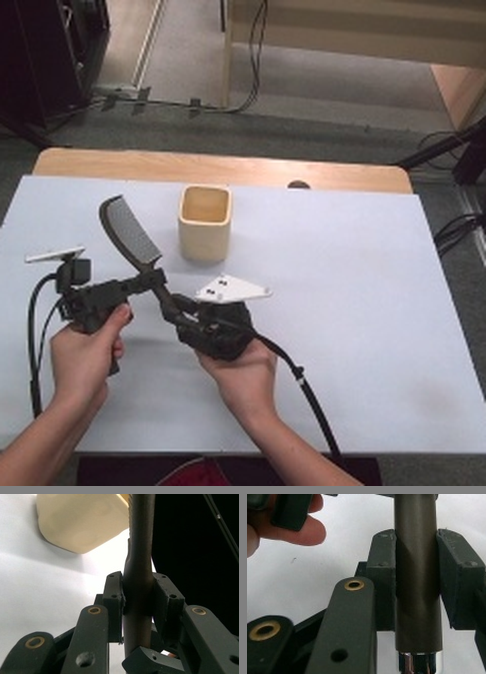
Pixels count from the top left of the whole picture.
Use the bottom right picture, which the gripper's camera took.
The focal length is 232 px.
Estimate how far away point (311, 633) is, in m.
0.070
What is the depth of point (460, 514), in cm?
25.6
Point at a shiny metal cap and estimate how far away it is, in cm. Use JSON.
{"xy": [417, 665], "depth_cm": 8.9}
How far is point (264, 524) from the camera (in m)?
0.129
